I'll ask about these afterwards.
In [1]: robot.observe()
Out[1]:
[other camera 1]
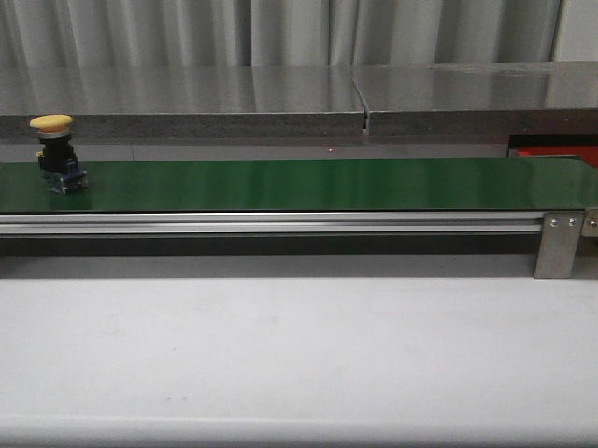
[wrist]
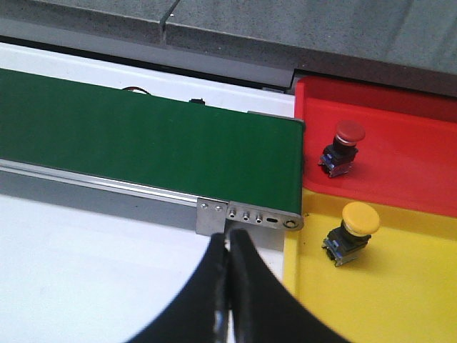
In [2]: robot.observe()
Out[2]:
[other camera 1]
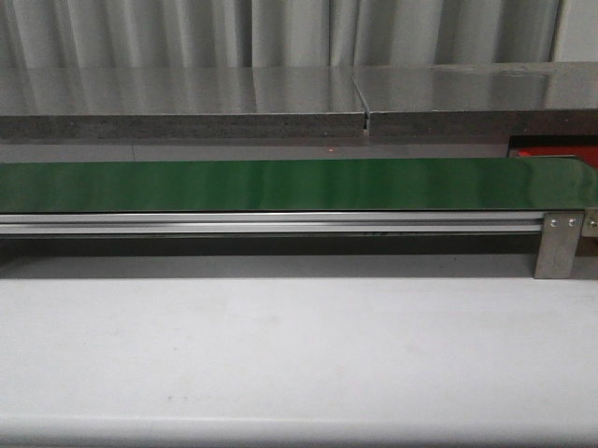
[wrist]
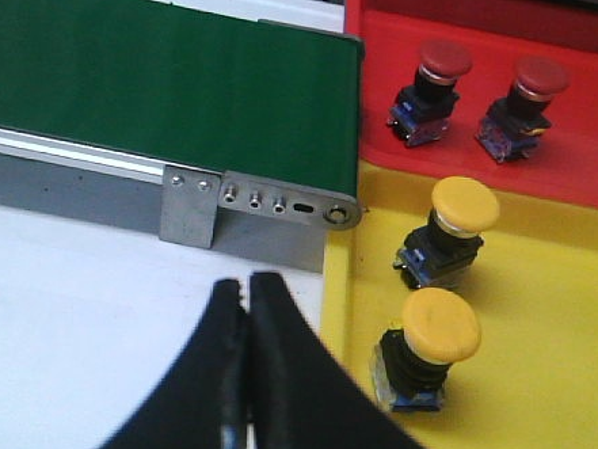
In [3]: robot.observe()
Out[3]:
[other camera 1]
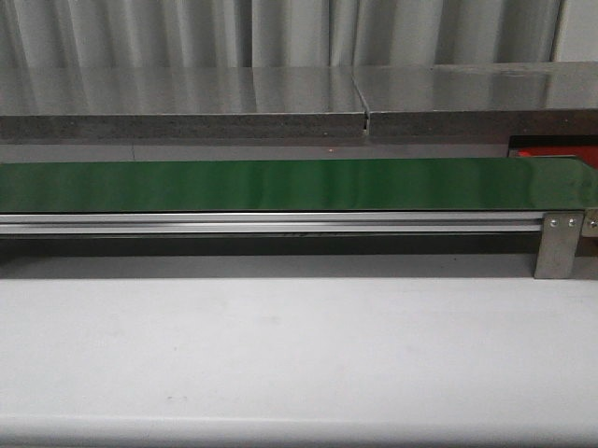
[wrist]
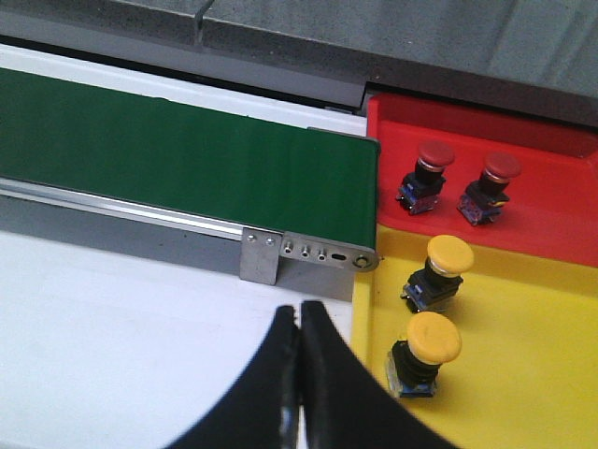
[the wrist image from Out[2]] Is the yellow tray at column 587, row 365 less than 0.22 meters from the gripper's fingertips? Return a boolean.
False
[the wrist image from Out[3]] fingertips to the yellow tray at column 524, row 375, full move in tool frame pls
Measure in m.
That's 0.185 meters right, 0.190 meters down and 0.218 meters forward.
